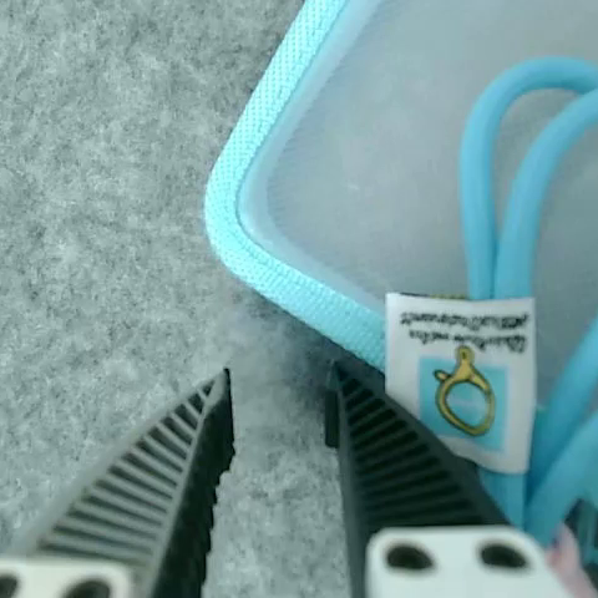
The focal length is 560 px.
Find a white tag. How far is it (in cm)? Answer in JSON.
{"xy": [461, 370], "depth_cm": 10.3}
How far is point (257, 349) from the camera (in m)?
0.15
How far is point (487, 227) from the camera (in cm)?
12.7
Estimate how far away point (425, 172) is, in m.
0.14
